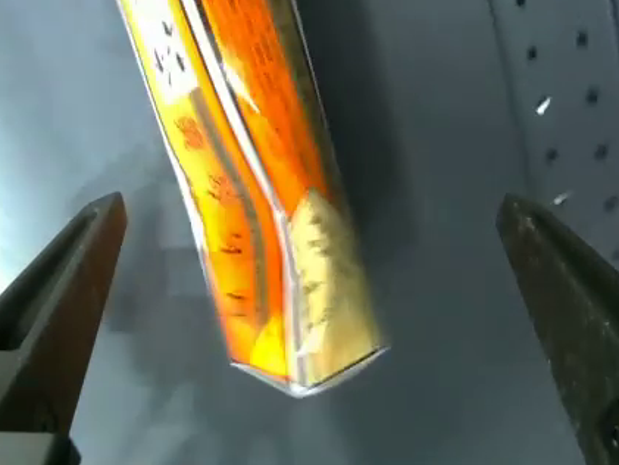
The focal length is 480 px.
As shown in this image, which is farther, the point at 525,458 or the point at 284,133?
the point at 525,458

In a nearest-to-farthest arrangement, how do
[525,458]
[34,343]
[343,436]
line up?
[34,343] → [343,436] → [525,458]

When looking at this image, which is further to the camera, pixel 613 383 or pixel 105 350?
pixel 105 350

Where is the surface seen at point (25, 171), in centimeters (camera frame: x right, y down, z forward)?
(-9.5, -2.0, 15.3)

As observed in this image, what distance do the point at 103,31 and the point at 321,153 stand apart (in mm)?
87

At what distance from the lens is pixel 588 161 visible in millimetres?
224

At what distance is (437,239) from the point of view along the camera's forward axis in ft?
0.803

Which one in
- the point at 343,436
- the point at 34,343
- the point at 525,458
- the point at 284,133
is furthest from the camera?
the point at 525,458

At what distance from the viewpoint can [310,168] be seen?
0.498ft

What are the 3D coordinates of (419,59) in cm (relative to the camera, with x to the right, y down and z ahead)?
(5.1, -8.1, 23.0)

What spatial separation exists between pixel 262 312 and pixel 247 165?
0.159ft

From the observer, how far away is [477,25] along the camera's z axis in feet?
0.777

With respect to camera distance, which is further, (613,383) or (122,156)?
(122,156)

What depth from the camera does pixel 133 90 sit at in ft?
0.545

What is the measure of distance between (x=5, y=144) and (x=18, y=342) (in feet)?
0.314

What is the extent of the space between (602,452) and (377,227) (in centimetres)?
14.5

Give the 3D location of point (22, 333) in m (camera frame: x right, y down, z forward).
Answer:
(-0.052, 0.018, 0.083)

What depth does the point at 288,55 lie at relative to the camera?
0.479 ft

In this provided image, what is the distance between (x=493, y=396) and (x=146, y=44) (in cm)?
24.8

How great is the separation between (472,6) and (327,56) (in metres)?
0.081

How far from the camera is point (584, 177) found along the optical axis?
229mm

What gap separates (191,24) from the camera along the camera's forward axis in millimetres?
133

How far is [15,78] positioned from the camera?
15.0cm
